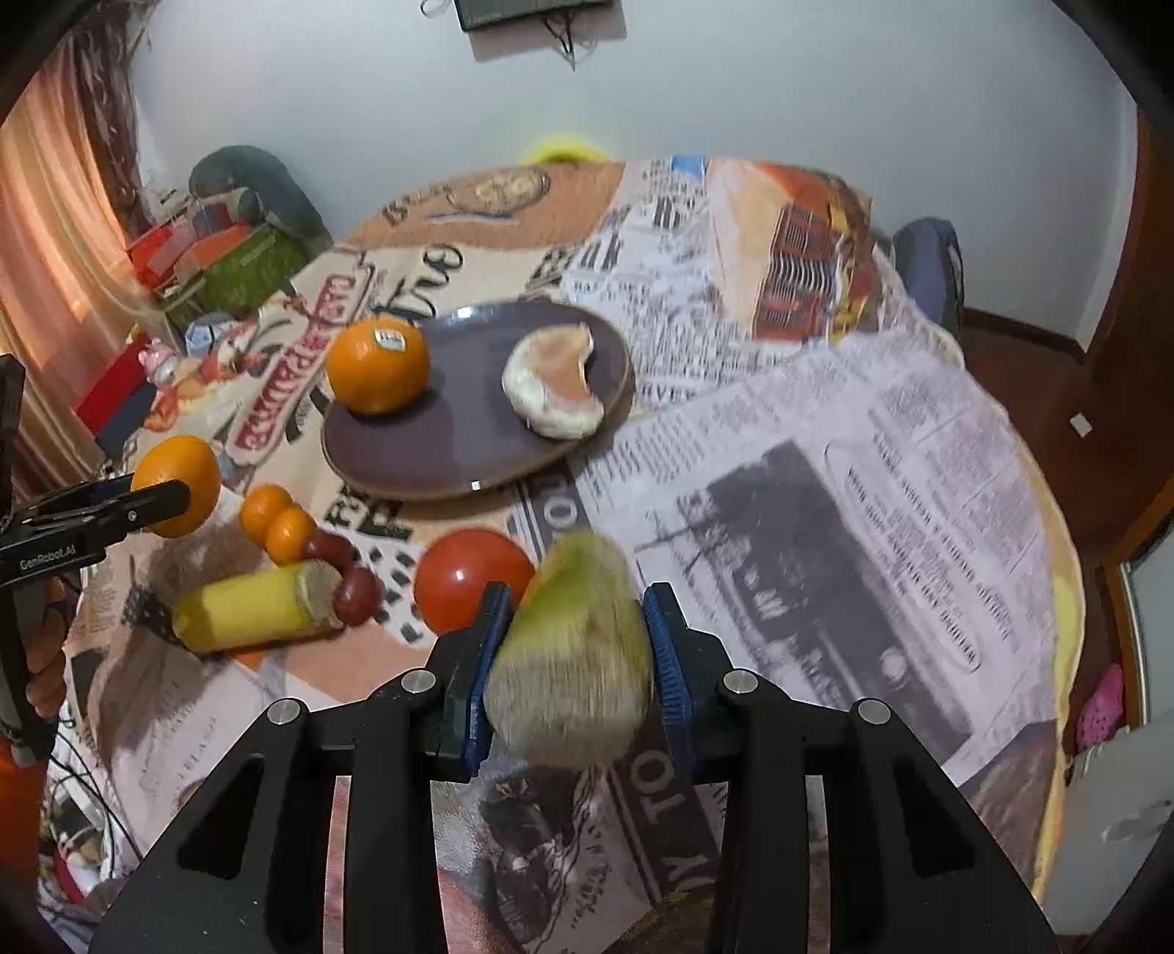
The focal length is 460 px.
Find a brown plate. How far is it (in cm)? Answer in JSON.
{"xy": [458, 442], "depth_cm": 25.0}
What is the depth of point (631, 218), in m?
0.38
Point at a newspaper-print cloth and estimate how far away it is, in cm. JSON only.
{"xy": [841, 511], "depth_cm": 18.6}
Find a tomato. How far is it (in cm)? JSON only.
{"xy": [462, 561], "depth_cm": 15.7}
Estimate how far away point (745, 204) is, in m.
0.36
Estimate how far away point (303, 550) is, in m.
0.20
